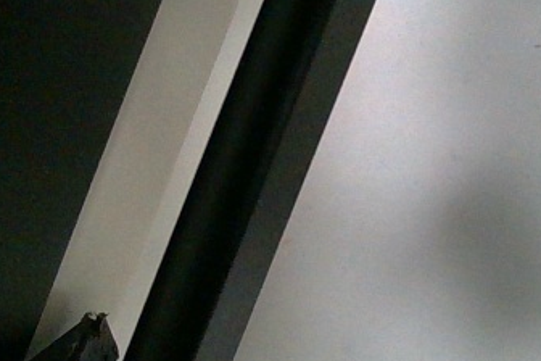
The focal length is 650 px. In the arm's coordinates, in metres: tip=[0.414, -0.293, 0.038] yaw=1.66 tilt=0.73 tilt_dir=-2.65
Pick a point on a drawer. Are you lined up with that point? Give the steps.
Drawer: at (289, 2)
Spot straight below the gripper: (442, 301)
Error right in the picture ≈ -0.003 m
Error up in the picture ≈ 0.041 m
Picture right, in the arm's axes = (cos(yaw), sin(yaw)) = (cos(1.66), sin(1.66)) = (-0.089, 0.996)
Picture up, in the arm's axes = (-sin(yaw), cos(yaw)) = (-0.996, -0.089)
Move = error right × picture right + error up × picture up = -0.003 × (-0.089, 0.996) + 0.041 × (-0.996, -0.089) = (-0.041, -0.007) m
Goal = tip + move = (0.414, -0.293) + (-0.041, -0.007) = (0.373, -0.300) m
Distance to move = √((-0.041)² + (-0.007)²) = 0.042 m
Lined up (within 0.02 m)? 0.042 ≥ 0.02, so no
